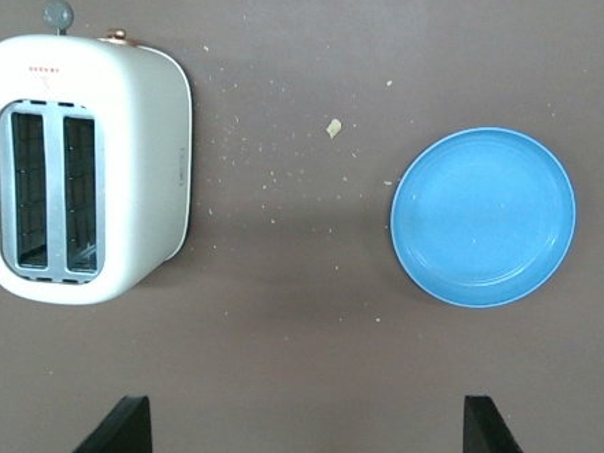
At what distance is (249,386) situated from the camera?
64.9 cm

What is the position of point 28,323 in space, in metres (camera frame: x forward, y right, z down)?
(0.653, -0.321, 0.114)

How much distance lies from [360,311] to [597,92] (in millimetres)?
353

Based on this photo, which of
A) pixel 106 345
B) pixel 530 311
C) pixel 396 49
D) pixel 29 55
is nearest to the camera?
pixel 29 55

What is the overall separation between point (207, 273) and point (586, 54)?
477 mm

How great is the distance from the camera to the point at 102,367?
659 mm

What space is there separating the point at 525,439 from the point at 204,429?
1.288 feet

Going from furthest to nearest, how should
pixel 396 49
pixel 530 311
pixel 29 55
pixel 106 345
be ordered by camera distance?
pixel 106 345, pixel 530 311, pixel 396 49, pixel 29 55

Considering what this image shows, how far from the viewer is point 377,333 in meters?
0.619

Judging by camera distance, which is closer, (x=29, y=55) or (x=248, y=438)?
(x=29, y=55)

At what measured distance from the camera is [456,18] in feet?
1.737

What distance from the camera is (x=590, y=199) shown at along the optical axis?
560mm

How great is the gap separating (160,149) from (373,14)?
0.837 ft

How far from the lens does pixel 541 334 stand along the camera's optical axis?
1.975 ft

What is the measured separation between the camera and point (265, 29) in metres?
0.549

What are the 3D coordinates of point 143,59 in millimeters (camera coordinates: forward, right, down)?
(473, -139, -148)

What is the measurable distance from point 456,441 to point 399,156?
358 millimetres

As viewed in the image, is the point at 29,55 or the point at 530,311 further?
the point at 530,311

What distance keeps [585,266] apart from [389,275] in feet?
0.730

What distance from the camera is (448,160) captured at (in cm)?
55.8

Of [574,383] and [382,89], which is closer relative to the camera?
[382,89]

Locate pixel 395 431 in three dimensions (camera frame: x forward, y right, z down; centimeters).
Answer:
(64.8, 11.5, 25.1)

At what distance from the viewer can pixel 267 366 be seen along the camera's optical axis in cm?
64.1
